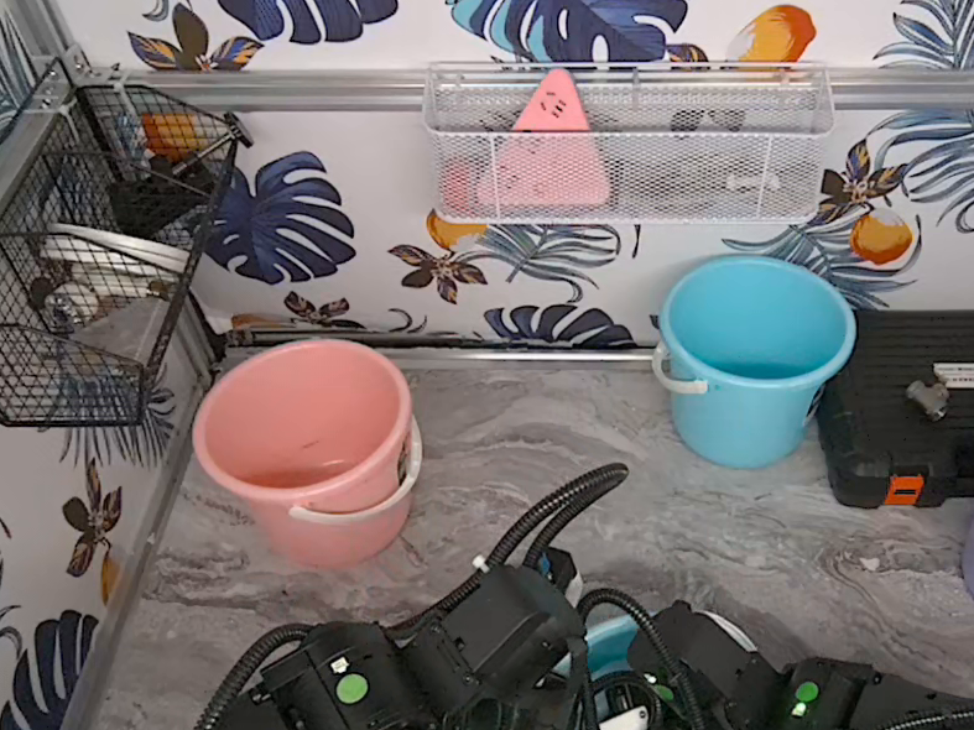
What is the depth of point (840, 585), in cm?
102.8
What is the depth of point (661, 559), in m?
1.05
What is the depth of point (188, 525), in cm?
108.3
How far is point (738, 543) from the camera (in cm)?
105.8
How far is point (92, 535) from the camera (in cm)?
102.9
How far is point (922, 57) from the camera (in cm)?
94.1
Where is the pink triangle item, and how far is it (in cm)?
(548, 161), 90.2 cm
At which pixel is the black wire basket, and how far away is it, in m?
(61, 290), 0.846 m
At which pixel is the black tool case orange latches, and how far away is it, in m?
(906, 416), 1.082 m
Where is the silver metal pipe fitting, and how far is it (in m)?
(933, 399), 1.077 m
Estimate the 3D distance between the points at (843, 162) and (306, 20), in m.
0.58
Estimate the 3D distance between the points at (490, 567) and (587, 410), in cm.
67.3
